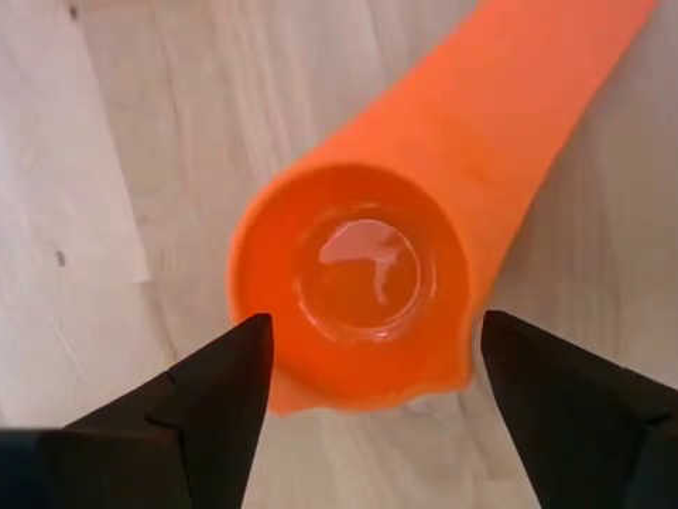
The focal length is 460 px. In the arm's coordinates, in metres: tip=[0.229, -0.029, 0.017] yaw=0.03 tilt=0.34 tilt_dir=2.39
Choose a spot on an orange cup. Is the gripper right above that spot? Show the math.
Orange cup: pixel (358, 289)
Going straight down, the gripper lands at: (393, 319)
Offset right in the image ≈ -0.011 m
Offset up in the image ≈ 0.008 m
Image right, in the arm's axes = (cos(yaw), sin(yaw)) = (cos(0.03), sin(0.03)) = (1.000, 0.030)
Image up, in the arm's axes = (-sin(yaw), cos(yaw)) = (-0.030, 1.000)
Move = offset right × image right + offset up × image up = -0.011 × (1.000, 0.030) + 0.008 × (-0.030, 1.000) = (-0.011, 0.008) m
Goal = tip + move = (0.229, -0.029) + (-0.011, 0.008) = (0.218, -0.021) m
Length of the move = √((-0.011)² + 0.008²) = 0.014 m
Lined up (within 0.02 m)? 0.014 < 0.02, so yes
